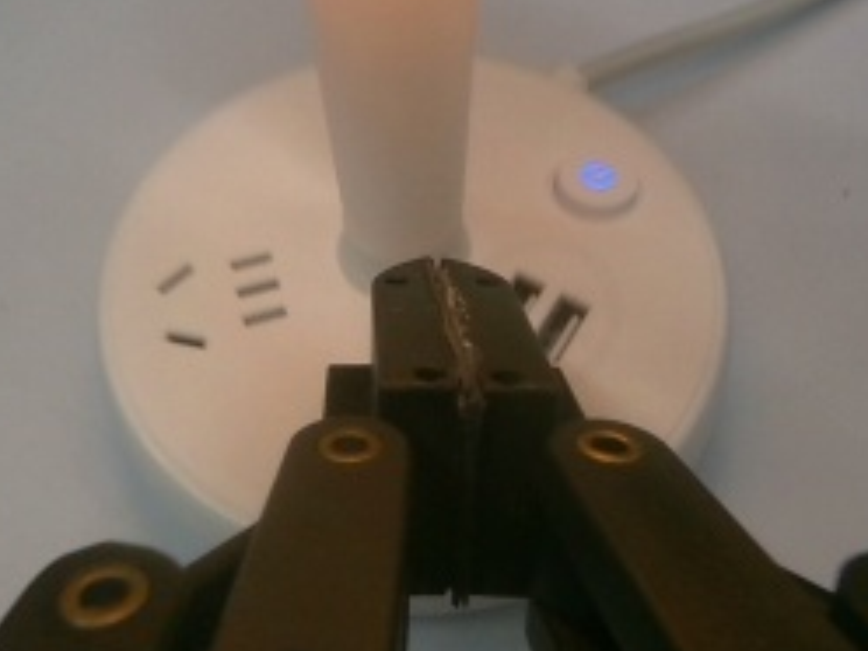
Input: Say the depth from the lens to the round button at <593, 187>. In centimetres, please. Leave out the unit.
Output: 14.5
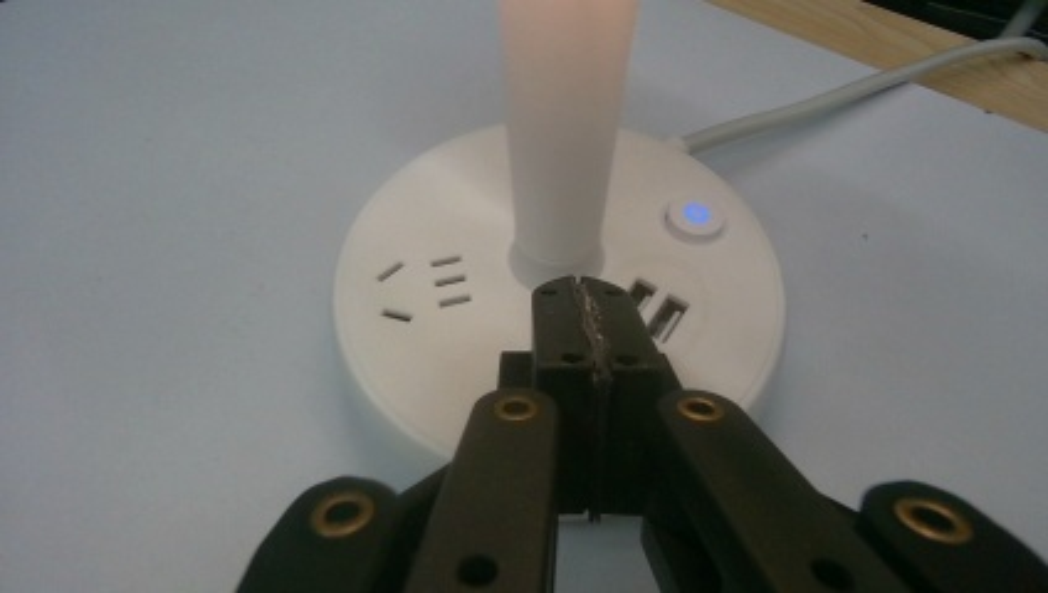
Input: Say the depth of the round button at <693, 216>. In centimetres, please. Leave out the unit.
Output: 14.3
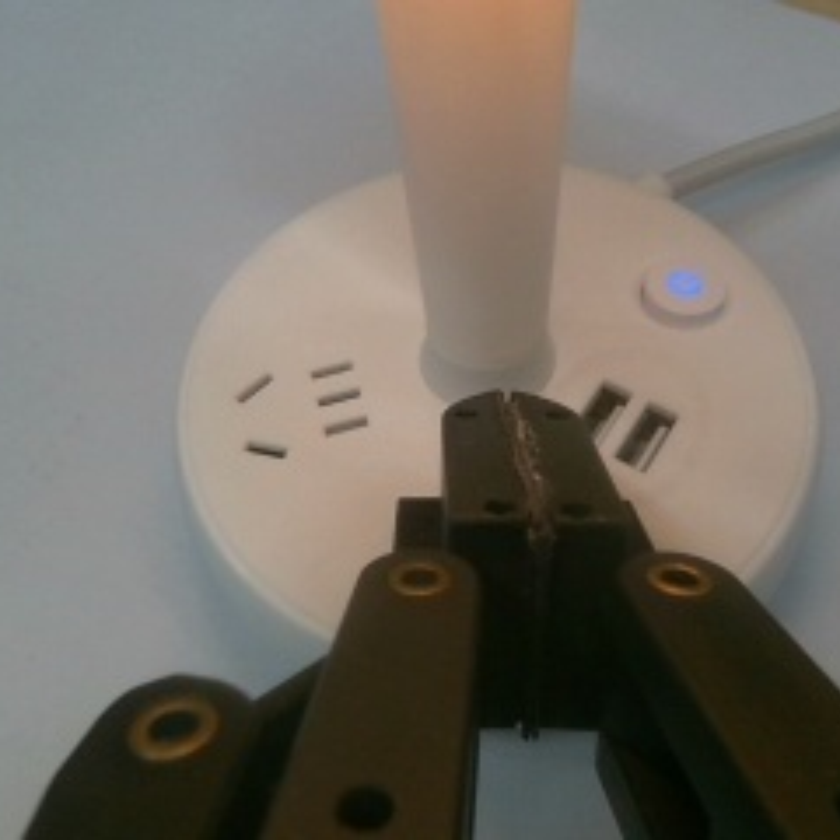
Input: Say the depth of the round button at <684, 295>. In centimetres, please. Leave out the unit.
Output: 14.1
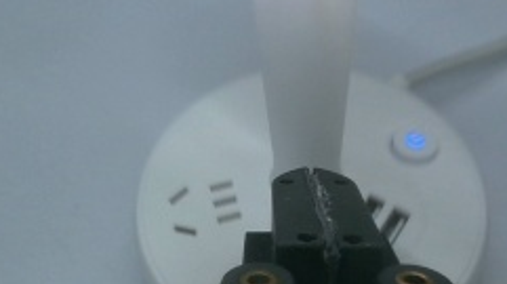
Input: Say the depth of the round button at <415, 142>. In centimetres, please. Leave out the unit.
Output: 15.7
